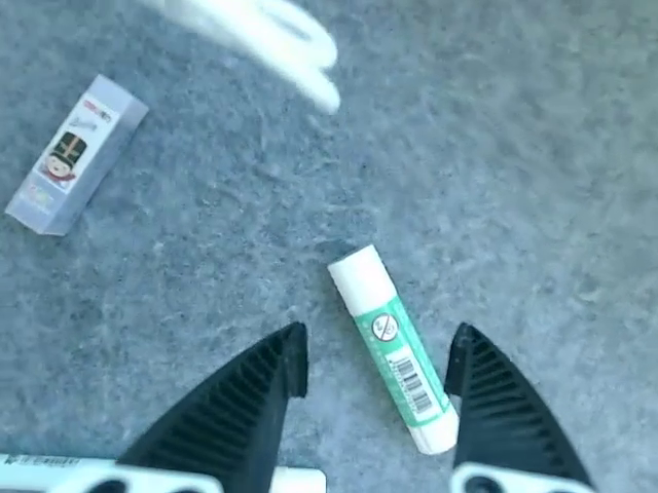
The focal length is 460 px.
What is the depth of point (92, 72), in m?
0.182
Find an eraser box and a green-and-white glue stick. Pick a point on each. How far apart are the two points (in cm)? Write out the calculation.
Eraser box: pixel (77, 155), depth ≈ 16.8 cm
Green-and-white glue stick: pixel (392, 348), depth ≈ 17.2 cm
Difference in the image plane ≈ 13.4 cm
Depth difference = 17.2 − 16.8 = 0.4 cm
Distance = √(difference in the image plane² + depth difference²) = √(13.4² + 0.4²) = 13.4 cm
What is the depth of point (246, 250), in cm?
18.6
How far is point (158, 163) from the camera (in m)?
0.184
